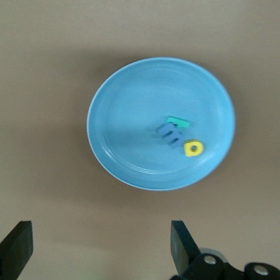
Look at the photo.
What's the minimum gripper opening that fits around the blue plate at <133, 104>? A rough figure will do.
About 20 cm.
